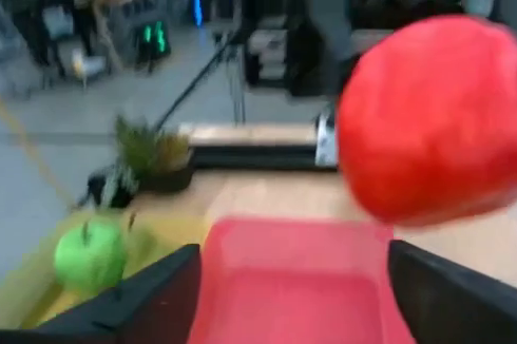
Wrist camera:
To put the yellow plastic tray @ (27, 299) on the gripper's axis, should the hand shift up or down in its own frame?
Move down.
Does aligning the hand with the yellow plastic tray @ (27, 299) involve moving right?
no
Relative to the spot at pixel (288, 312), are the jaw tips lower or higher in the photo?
In the photo, the jaw tips appear higher than the spot at pixel (288, 312).
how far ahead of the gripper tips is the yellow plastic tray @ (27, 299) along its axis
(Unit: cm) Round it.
19 cm ahead.
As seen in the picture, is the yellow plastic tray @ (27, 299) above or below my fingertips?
The yellow plastic tray @ (27, 299) appears below the fingertips in the picture.
